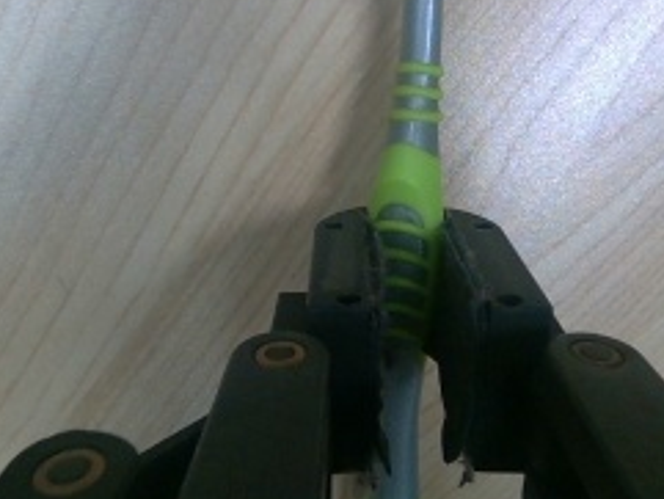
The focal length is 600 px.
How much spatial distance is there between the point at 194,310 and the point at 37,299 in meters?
0.030

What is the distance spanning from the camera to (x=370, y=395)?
0.261ft

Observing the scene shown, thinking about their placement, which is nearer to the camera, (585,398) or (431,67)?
(585,398)

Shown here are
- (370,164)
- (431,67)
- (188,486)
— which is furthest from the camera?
(370,164)

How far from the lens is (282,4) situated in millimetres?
102

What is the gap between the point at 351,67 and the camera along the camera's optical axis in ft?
0.344

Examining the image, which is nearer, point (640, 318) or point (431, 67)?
point (431, 67)

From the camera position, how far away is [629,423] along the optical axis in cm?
6.1

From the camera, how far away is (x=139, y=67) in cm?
10.5

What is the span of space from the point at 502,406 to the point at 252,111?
0.065 meters

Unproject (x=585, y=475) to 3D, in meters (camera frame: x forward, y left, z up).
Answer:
(0.061, -0.026, -0.023)

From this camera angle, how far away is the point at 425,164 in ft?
0.284

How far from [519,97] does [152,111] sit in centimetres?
6.6

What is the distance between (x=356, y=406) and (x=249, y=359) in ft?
0.056

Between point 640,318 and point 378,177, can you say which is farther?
point 640,318

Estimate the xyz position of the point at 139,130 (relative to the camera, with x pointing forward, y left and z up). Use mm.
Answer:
(108, 35, 21)

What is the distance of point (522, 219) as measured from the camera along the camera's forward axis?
113mm

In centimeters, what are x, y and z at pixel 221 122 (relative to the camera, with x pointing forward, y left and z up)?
(10.7, 2.0, 2.3)

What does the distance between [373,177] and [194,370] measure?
0.174ft

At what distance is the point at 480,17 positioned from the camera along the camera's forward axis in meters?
0.103

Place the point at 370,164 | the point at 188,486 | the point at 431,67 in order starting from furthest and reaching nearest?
the point at 370,164 > the point at 431,67 > the point at 188,486

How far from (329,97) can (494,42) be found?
0.031m

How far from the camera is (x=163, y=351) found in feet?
0.391
